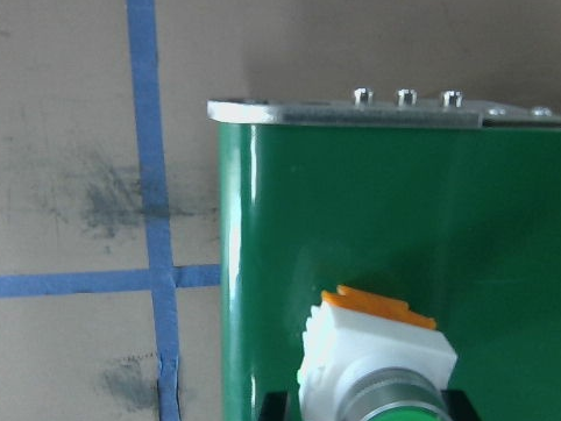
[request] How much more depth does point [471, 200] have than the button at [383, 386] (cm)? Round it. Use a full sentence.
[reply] With the button at [383, 386] set to zero depth, point [471, 200] sits at 4cm.
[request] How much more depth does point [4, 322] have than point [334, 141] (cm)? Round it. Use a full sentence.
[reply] With point [334, 141] set to zero depth, point [4, 322] sits at 8cm.
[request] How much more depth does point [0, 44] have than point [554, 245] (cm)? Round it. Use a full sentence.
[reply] With point [554, 245] set to zero depth, point [0, 44] sits at 4cm.
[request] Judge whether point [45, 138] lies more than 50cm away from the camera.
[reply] no
